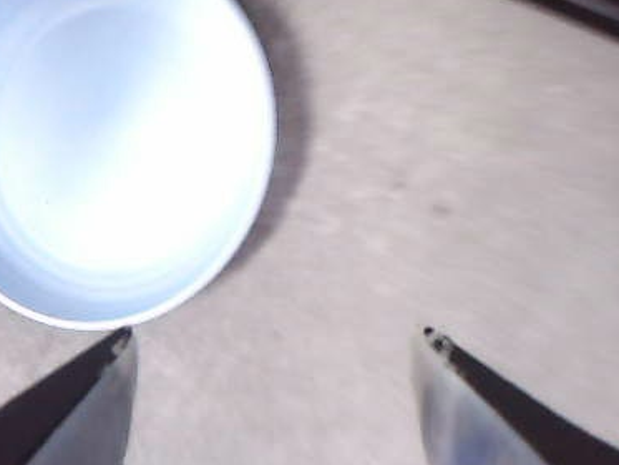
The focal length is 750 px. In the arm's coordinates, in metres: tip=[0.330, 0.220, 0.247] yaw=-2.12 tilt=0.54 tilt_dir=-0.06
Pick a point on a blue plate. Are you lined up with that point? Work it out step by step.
Blue plate: at (100, 130)
Spot straight below the gripper: (414, 305)
Offset right in the image ≈ -0.169 m
Offset up in the image ≈ 0.091 m
Image right, in the arm's axes = (cos(yaw), sin(yaw)) = (cos(-2.12), sin(-2.12)) = (-0.522, -0.853)
Image up, in the arm's axes = (-sin(yaw), cos(yaw)) = (0.853, -0.522)
Move = offset right * image right + offset up * image up = -0.169 * (-0.522, -0.853) + 0.091 * (0.853, -0.522) = (0.166, 0.097) m
Target = tip + move = (0.330, 0.220) + (0.166, 0.097) = (0.496, 0.317) m
Length of the move = sqrt(0.166^2 + 0.097^2) = 0.192 m
Lined up (within 0.02 m)? 0.192 >= 0.02, so no
